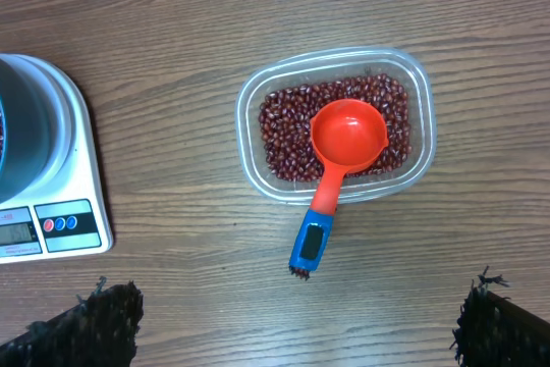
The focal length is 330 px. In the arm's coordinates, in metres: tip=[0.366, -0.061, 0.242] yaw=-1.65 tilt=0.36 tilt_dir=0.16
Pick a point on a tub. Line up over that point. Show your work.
Tub: pixel (245, 121)
Spot straight below the gripper: (325, 209)
Gap right in the image ≈ -0.067 m
Gap up in the image ≈ 0.071 m
Image right, in the arm's axes = (cos(yaw), sin(yaw)) = (cos(-1.65), sin(-1.65)) = (-0.079, -0.997)
Image up, in the arm's axes = (-sin(yaw), cos(yaw)) = (0.997, -0.079)
Move = gap right × image right + gap up × image up = -0.067 × (-0.079, -0.997) + 0.071 × (0.997, -0.079) = (0.076, 0.061) m
Goal = tip + move = (0.366, -0.061) + (0.076, 0.061) = (0.442, 0.000) m
Length of the move = √(0.076² + 0.061²) = 0.097 m
Lined up before moving (within 0.02 m)? 0.097 ≥ 0.02, so no
